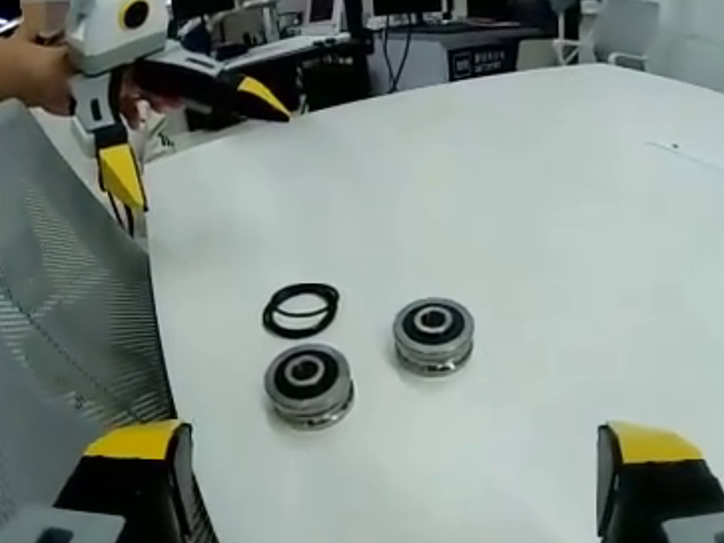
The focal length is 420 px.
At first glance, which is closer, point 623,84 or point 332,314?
point 332,314

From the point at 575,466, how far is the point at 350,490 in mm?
96

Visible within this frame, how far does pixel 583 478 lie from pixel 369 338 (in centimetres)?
13.7

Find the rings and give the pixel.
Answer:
(300, 310)

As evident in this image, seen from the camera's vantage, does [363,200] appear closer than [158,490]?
No

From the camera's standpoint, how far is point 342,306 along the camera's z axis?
263 mm

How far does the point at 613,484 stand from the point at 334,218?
300mm

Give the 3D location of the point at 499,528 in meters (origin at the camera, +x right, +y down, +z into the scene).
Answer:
(0.052, 0.102, 0.138)

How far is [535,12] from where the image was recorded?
206.0cm

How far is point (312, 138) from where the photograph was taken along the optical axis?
0.560 m

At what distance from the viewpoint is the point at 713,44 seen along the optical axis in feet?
2.569

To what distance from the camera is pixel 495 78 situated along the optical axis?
2.596ft

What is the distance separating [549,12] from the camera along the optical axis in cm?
200.1

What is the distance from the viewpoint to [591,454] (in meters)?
0.154

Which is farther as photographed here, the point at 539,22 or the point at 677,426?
the point at 539,22

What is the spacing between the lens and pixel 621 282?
9.48 inches

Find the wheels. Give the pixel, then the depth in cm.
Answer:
[308, 384], 19.1 cm

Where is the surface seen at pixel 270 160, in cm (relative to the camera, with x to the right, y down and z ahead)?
(-11.5, -13.6, 50.6)

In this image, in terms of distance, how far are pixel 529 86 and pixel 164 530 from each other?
33.63 inches
